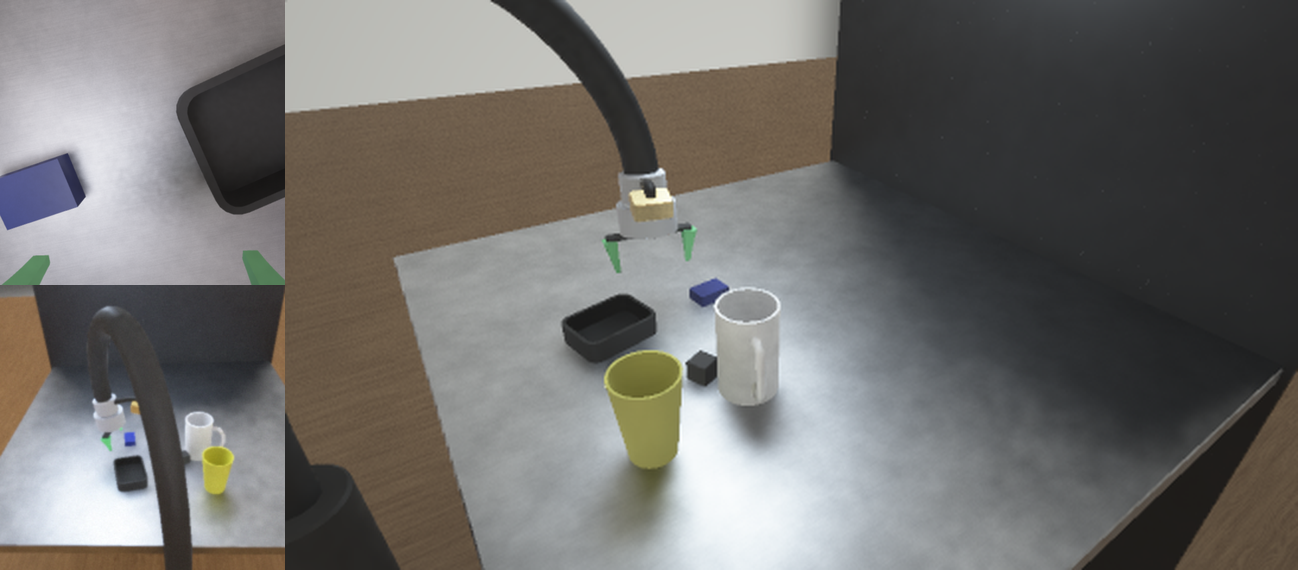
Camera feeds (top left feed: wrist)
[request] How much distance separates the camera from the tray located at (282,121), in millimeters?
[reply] roughly 156 mm
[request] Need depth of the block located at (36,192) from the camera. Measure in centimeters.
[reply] roughly 16.3 cm
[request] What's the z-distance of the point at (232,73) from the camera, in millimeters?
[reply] roughly 130 mm
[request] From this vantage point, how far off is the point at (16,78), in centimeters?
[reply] roughly 16.9 cm
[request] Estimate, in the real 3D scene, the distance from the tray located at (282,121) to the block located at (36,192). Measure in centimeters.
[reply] roughly 16.0 cm
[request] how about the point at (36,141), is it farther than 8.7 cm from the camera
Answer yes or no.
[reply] yes
